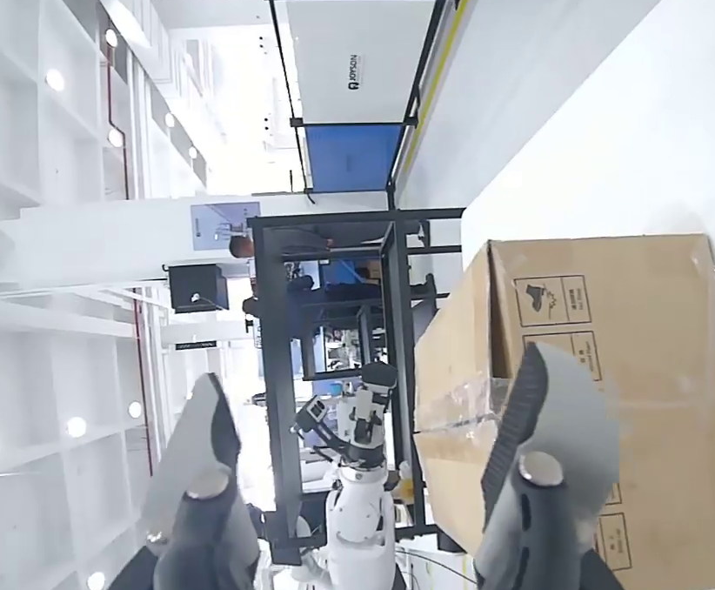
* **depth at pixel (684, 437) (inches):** 9
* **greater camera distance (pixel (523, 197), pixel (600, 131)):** pixel (523, 197)
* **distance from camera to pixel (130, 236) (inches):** 147
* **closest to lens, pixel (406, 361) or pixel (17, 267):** pixel (406, 361)
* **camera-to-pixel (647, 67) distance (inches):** 13
